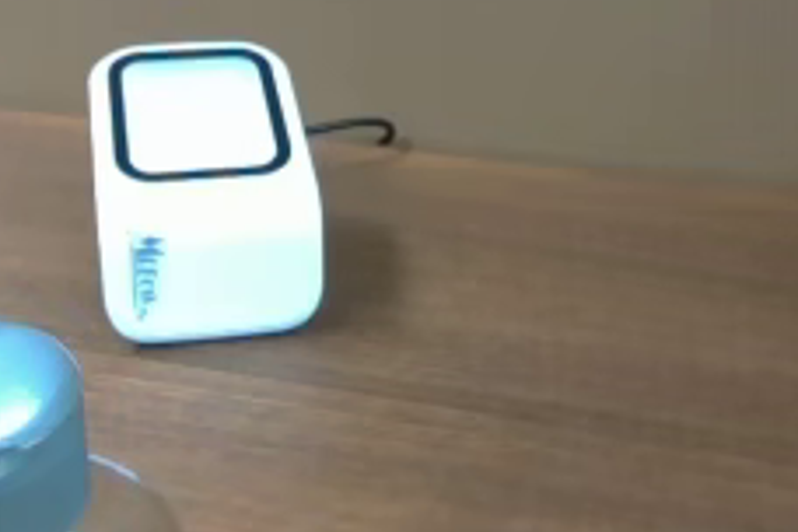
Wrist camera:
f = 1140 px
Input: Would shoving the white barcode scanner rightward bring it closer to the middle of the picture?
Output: yes
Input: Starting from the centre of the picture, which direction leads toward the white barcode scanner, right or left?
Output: left
